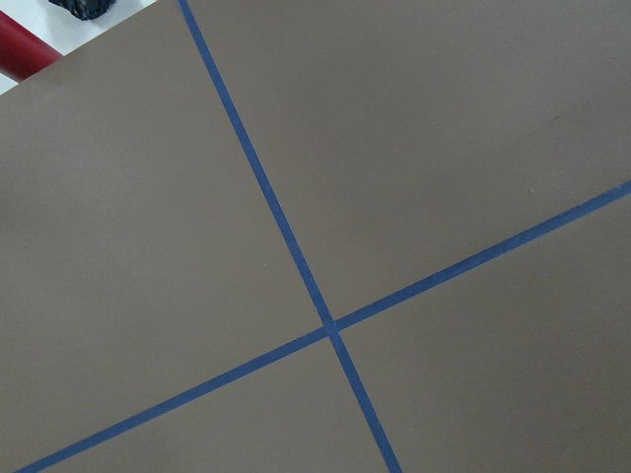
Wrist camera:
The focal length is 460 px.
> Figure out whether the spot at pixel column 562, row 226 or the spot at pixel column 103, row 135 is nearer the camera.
the spot at pixel column 562, row 226
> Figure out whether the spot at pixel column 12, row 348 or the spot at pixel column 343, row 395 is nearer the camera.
the spot at pixel column 343, row 395
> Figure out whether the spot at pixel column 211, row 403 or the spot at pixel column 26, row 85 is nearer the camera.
the spot at pixel column 211, row 403
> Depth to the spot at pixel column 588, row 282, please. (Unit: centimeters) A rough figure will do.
It's 38 cm away.
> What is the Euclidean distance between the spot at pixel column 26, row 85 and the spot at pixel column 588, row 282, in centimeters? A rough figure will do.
approx 62 cm
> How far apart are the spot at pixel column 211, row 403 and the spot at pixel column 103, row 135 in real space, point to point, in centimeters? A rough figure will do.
30 cm
